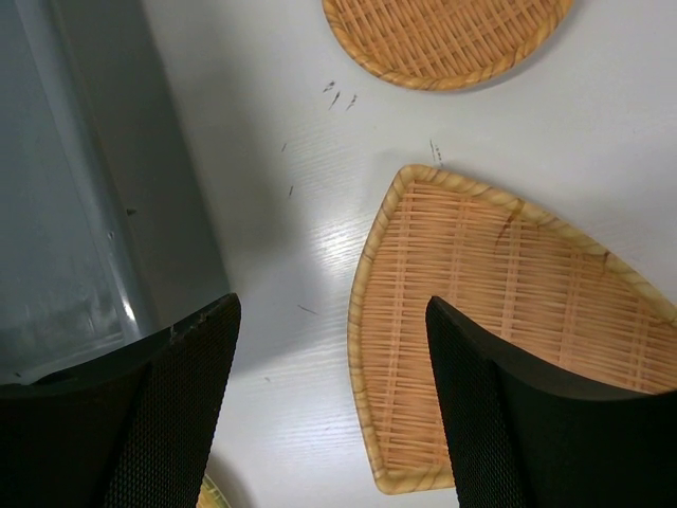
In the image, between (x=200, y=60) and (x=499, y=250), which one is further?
(x=200, y=60)

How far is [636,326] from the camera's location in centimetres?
24.9

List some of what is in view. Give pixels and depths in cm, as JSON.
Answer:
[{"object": "dark grey bin", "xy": [86, 191], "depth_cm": 21.4}, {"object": "fan-shaped plate", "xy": [508, 319], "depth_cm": 28.8}]

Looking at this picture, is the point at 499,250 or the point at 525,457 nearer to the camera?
the point at 525,457

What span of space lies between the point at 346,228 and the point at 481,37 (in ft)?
0.537

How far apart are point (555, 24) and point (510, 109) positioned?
5.6cm

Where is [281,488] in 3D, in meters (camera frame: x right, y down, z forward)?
(-0.057, 0.206, 0.358)

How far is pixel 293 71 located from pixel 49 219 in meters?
0.277

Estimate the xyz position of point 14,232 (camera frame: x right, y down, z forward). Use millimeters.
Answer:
(-331, -18, 406)

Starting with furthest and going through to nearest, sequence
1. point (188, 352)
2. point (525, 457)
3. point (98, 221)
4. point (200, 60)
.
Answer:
point (200, 60) > point (98, 221) > point (188, 352) > point (525, 457)

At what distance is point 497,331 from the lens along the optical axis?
0.954ft

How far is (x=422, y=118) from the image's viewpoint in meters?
0.306

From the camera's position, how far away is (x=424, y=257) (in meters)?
0.295

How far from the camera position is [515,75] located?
0.943 ft

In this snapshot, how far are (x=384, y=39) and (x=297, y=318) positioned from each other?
22.2 centimetres

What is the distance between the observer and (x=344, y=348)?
33.4 cm

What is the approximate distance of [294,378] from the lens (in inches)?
13.68

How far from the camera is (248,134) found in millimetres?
340
